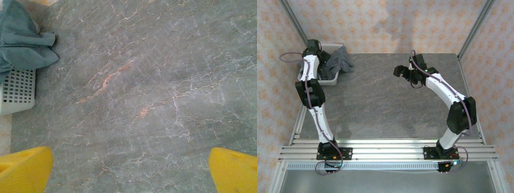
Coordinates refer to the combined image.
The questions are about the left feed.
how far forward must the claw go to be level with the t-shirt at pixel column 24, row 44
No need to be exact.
14in

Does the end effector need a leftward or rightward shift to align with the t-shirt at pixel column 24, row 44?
Left

